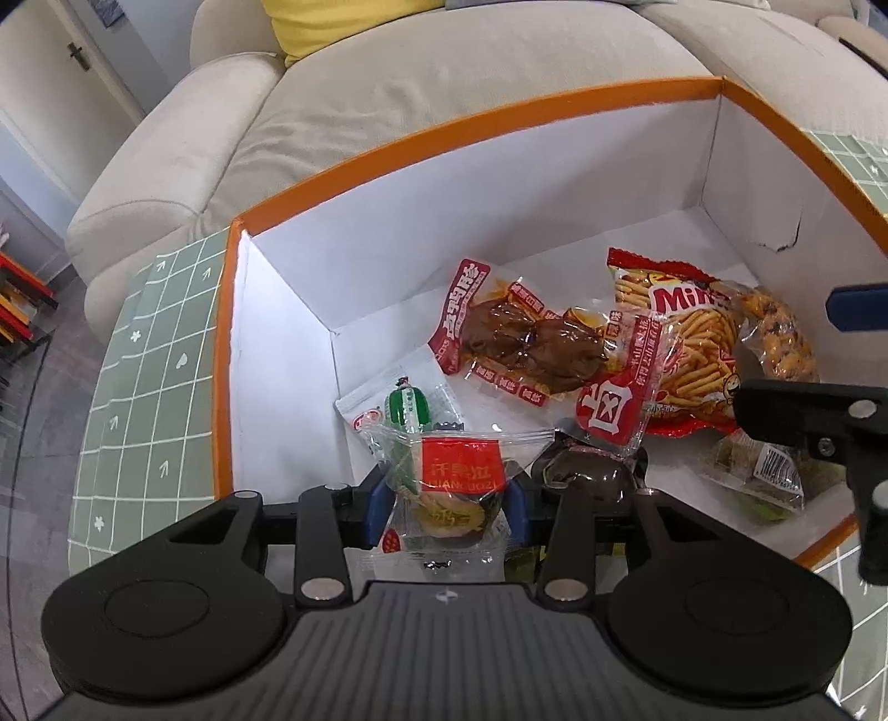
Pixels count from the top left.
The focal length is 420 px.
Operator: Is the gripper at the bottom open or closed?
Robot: It is partly closed, with its jaws around a clear snack packet.
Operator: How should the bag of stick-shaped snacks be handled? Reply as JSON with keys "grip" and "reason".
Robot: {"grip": "gentle", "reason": "the sticks inside could break if squeezed"}
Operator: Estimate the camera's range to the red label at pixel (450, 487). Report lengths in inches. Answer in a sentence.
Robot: I'd estimate 4.7 inches.
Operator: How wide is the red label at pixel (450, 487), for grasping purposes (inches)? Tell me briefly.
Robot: 1.0 inches
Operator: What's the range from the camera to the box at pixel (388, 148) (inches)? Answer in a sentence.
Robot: That's 6.6 inches.
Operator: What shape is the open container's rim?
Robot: The rim is roughly rectangular.
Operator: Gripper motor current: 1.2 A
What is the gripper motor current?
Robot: The gripper motor current is 1.2 A.
